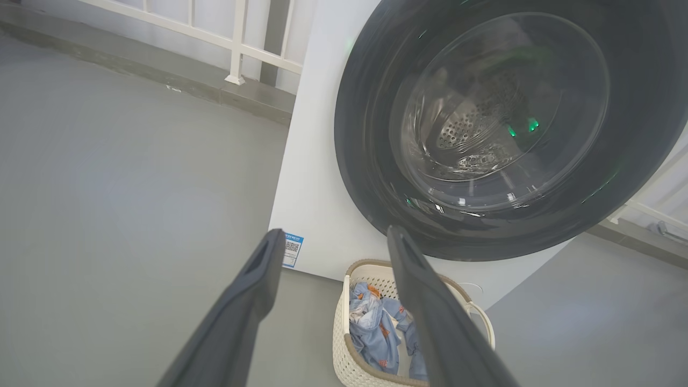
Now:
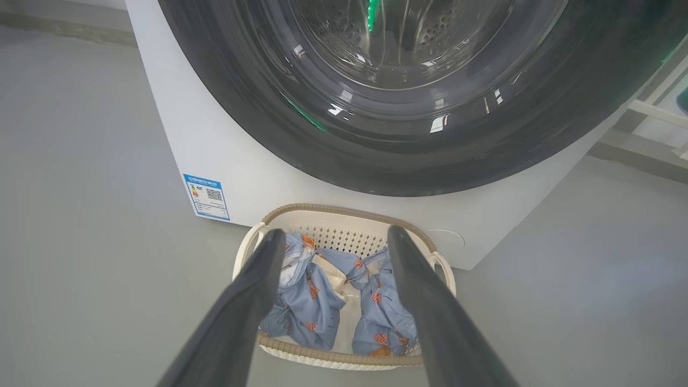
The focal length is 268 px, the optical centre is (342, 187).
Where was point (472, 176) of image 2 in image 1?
[510, 250]
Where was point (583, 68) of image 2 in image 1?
[587, 196]
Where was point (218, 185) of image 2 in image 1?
[300, 239]
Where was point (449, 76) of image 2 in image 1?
[498, 181]
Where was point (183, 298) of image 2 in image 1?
[266, 340]
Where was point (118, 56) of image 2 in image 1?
[146, 88]
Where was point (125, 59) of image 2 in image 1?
[154, 93]
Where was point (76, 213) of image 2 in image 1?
[146, 254]
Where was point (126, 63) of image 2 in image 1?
[156, 97]
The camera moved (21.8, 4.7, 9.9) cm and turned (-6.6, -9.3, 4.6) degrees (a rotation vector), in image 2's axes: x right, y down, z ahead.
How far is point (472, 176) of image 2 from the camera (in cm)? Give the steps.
Same point in image 1: (510, 250)
Lens distortion: small
Corrected for the turn = (510, 250) rotated by (6.6, 9.3, -4.6) degrees = (578, 207)
Parallax in x = 578 - 472 = 106 px
Pixels from centre = 578 - 342 = 236 px
Depth = (focal length * move right - pixels from centre * move ahead) / parallax = (268 * 21.8 - 236 * 9.9) / 106 = (5842.4 - 2336.4) / 106 = 3506 / 106 = 33.1 cm
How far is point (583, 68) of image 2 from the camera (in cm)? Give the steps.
Same point in image 1: (587, 196)
Lens distortion: too large to triangulate
Depth ~ 23.6 cm
